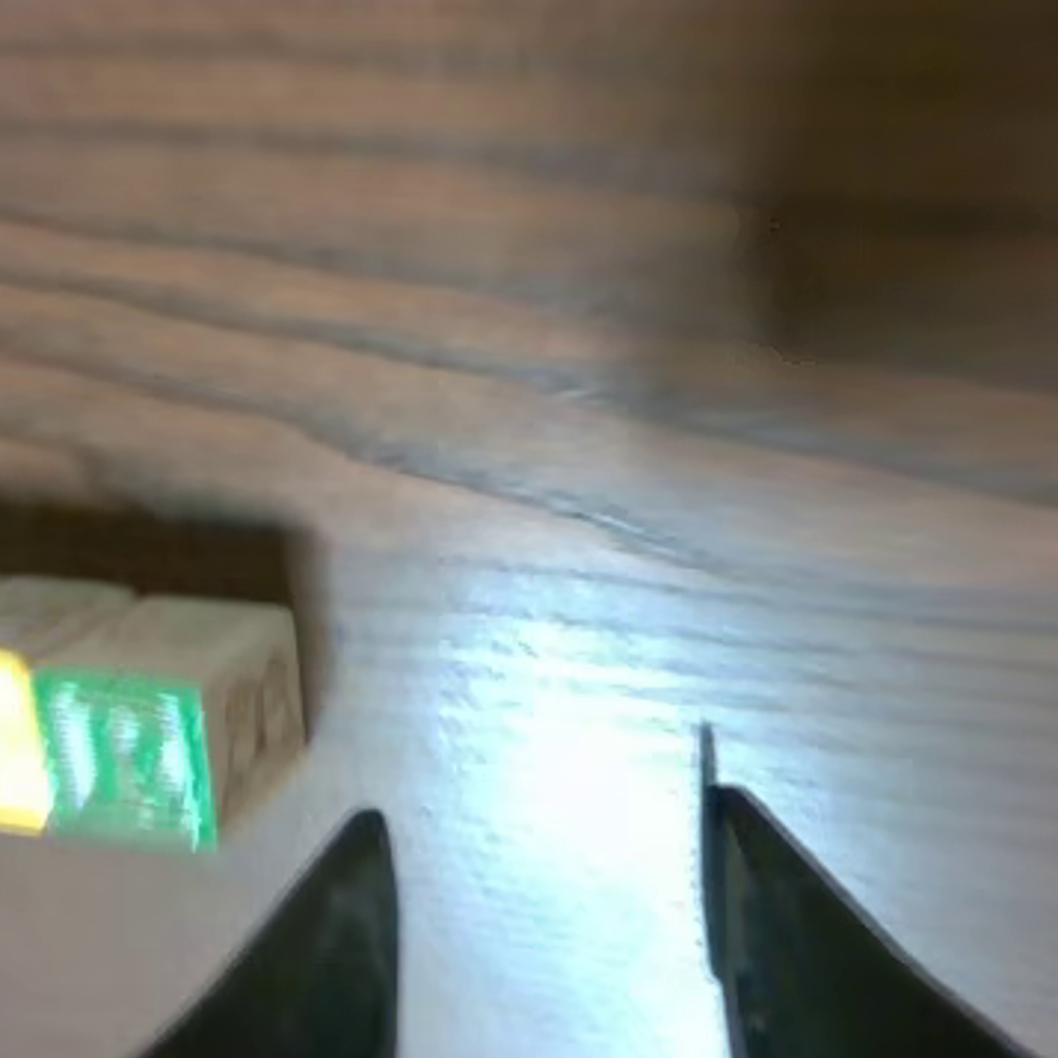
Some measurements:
(1) For the block @ (167, 694), is its width over 0.69 inches? Return a boolean.
Solution: true
(2) So how far away from us is the block @ (167, 694) in this picture?
Solution: 6 inches
